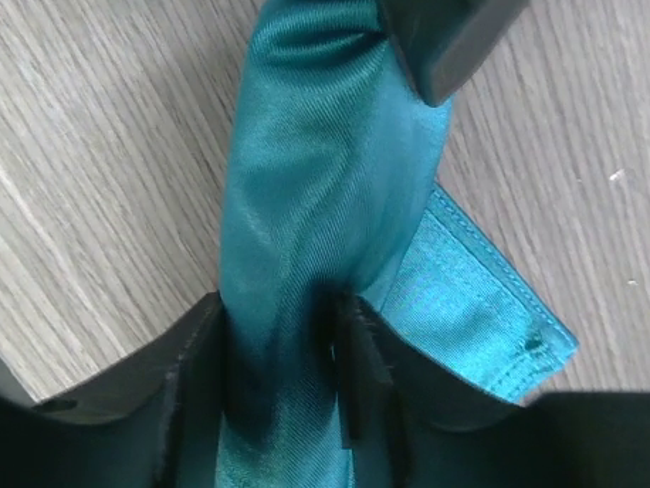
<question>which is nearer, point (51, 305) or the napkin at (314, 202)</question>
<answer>I'd say the napkin at (314, 202).</answer>
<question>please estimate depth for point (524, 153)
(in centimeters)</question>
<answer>Around 15.0 centimeters.</answer>
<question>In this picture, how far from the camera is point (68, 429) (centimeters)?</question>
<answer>Close to 4.4 centimeters.</answer>
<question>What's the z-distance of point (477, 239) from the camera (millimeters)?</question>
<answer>About 155 millimeters from the camera.</answer>
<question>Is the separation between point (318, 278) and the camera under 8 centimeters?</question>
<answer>Nope.</answer>
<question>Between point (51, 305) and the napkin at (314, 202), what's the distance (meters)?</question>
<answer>Just about 0.079 meters.</answer>
